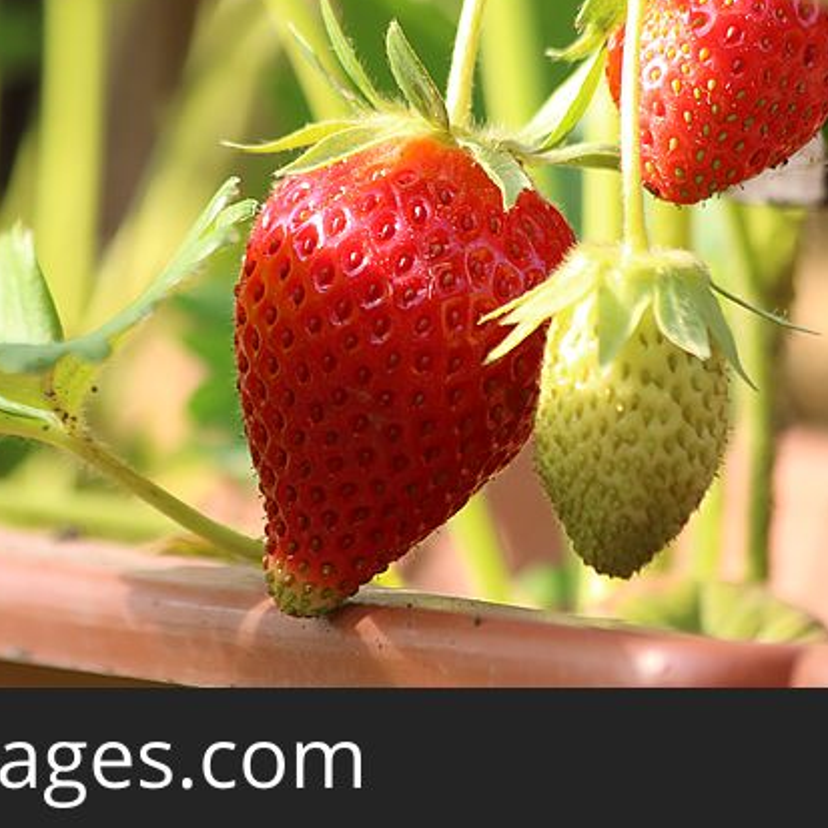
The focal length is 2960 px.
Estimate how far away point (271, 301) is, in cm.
25.0
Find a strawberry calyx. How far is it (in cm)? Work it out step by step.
Pixel: (434, 117)
Opposite edges: (233, 145), (614, 149)
Apparent size = √((614 - 233)² + (149 - 145)²) = 381 px
Physical size ≈ 3.3 cm
Distance from the camera = focal length · physical size / apparent size = 2960 · 3.3 / 381 = 25.6 cm
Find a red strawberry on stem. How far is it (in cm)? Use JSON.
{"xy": [395, 307], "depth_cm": 24.5}
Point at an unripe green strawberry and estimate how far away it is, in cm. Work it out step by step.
Pixel: (628, 397)
Opposite edges: (628, 249), (628, 574)
Apparent size = 574 - 249 = 325 px
Physical size ≈ 2.6 cm
Distance from the camera = focal length · physical size / apparent size = 2960 · 2.6 / 325 = 23.7 cm
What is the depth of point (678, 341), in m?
0.24
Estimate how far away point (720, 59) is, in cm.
24.3
